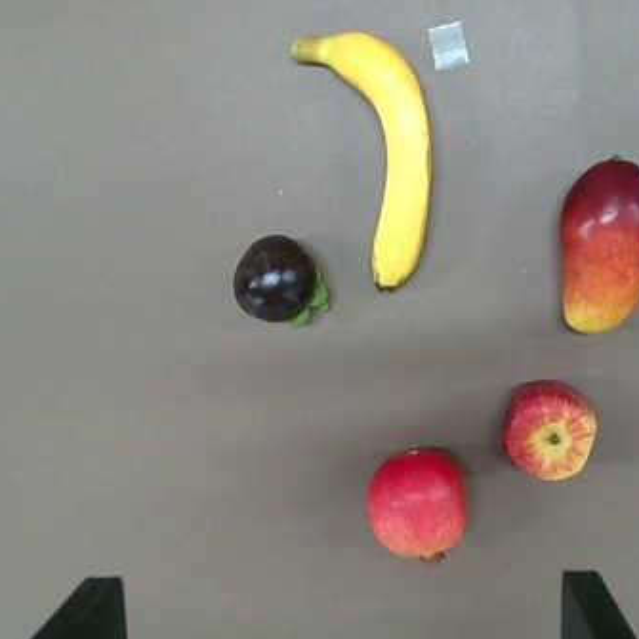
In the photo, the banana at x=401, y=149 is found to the right of the gripper.
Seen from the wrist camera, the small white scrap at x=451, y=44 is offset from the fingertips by 5.0 centimetres right.
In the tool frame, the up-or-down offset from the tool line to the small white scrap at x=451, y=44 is 22.1 centimetres up.
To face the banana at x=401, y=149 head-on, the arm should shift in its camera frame up.
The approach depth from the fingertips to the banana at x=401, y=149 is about 36.1 centimetres.
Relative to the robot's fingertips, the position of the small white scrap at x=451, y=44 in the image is higher.
